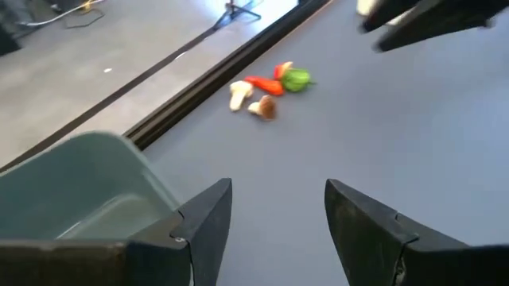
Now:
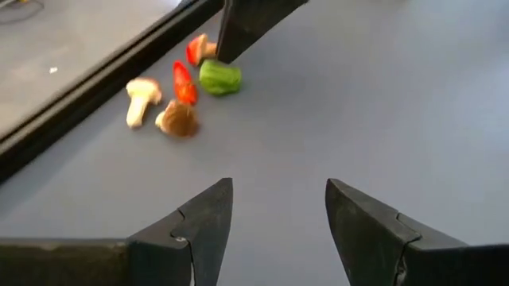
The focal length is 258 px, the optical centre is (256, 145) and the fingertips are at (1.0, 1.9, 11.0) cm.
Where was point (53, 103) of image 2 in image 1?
[183, 94]
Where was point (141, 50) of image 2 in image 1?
[238, 61]
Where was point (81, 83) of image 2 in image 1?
[200, 81]
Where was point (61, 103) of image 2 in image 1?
[188, 95]
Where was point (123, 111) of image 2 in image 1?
[227, 100]
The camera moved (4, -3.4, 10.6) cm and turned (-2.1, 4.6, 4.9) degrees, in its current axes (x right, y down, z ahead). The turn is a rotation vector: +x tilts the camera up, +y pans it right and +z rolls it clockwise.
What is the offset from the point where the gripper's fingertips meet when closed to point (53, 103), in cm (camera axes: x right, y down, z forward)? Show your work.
In image 1: (183, 94)
Lens distortion: small
Without the rotation = (183, 94) rotated by (2.1, -4.6, -4.9) degrees = (155, 90)
Shift in x = 155 − 53 = 102 px
Pixels from centre = 155 − 256 = -101 px
Depth = (focal length × move right − pixels from centre × move ahead) / shift = (258 × 4 − (-101) × 10.6) / 102 = (1032 − (-1070.6)) / 102 = 2102.6 / 102 = 20.6 cm
Right of the camera ≈ -16.4 cm
Down from the camera ≈ -3.4 cm
From the fingertips = (right, down, depth) − fingertips = (-16.4, -3.4, 20.6) − (1.0, 1.9, 11.0) = (-17.4, -5.3, 9.6) cm
Between the fingers? no
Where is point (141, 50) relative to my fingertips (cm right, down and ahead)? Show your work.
In image 1: (238, 61)
Lens distortion: small
Without the rotation = (238, 61) rotated by (2.1, -4.6, -4.9) degrees = (209, 52)
Shift in x = 209 − 141 = 68 px
Pixels from centre = 209 − 256 = -47 px
Depth = (focal length × move right − pixels from centre × move ahead) / shift = (258 × 4 − (-47) × 10.6) / 68 = (1032 − (-498.2)) / 68 = 1530.2 / 68 = 22.5 cm
Right of the camera ≈ -10.2 cm
Down from the camera ≈ -8.4 cm
From the fingertips = (right, down, depth) − fingertips = (-10.2, -8.4, 22.5) − (1.0, 1.9, 11.0) = (-11.2, -10.3, 11.5) cm
Between the fingers? no
